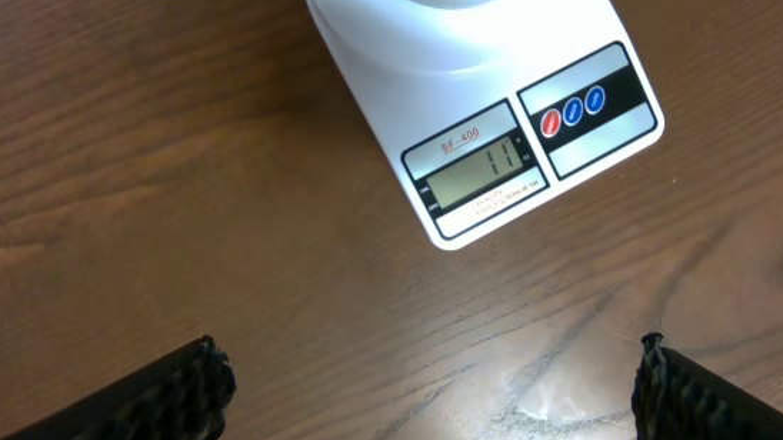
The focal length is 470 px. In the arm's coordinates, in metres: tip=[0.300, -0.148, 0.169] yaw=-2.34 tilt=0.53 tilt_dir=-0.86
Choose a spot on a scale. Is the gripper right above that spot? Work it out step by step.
Scale: pixel (492, 70)
Where the gripper would land: (419, 287)
Gap right in the image ≈ 0.038 m
Gap up in the image ≈ 0.120 m
Image right, in the arm's axes = (cos(yaw), sin(yaw)) = (cos(-2.34), sin(-2.34)) = (-0.696, -0.718)
Image up, in the arm's axes = (-sin(yaw), cos(yaw)) = (0.718, -0.696)
Move = gap right × image right + gap up × image up = 0.038 × (-0.696, -0.718) + 0.120 × (0.718, -0.696) = (0.060, -0.111) m
Target = tip + move = (0.300, -0.148) + (0.060, -0.111) = (0.360, -0.259) m
Length of the move = √(0.060² + (-0.111)²) = 0.126 m
Lined up (within 0.02 m)? 0.126 ≥ 0.02, so no
